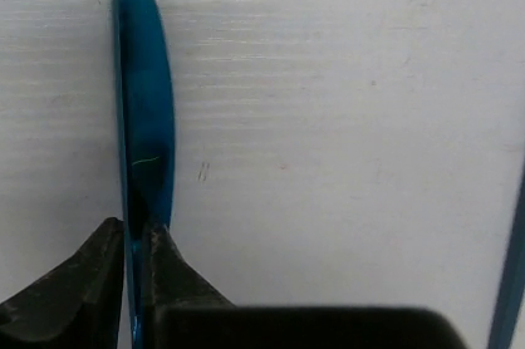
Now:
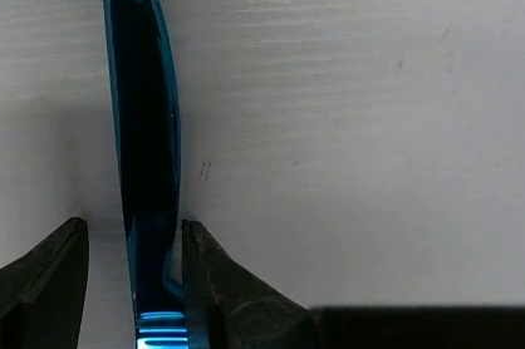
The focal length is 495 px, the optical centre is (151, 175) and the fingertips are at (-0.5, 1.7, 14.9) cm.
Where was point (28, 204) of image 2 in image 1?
[38, 200]
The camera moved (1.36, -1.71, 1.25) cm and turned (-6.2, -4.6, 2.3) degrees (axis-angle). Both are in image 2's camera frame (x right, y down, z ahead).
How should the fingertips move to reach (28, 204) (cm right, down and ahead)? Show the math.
In image 1: (38, 200)
Lens distortion: small
With the camera's turn undone = (38, 200) rotated by (6.2, 4.6, -2.3) degrees = (79, 150)
Parallax in y = 150 - 204 = -54 px
Pixels from centre = 150 - 175 = -25 px
Depth = (focal length · move down - pixels from centre · move ahead) / parallax = (495 · (-1.71) - (-25) · 1.25) / (-54) = (-846.45 - (-31.25)) / (-54) = -815.2 / (-54) = 15.1 cm
Right of the camera = (x - centre x) · depth / focal length = (28 - 151) · 15.1 / 495 = -3.8 cm
Down from the camera = (y - centre y) · depth / focal length = (204 - 175) · 15.1 / 495 = 0.9 cm
Offset = (right, down, depth) - fingertips = (-3.8, 0.9, 15.1) - (-0.5, 1.7, 14.9) = (-3.3, -0.8, 0.2) cm
Would closing now pinch that exact spot? maybe
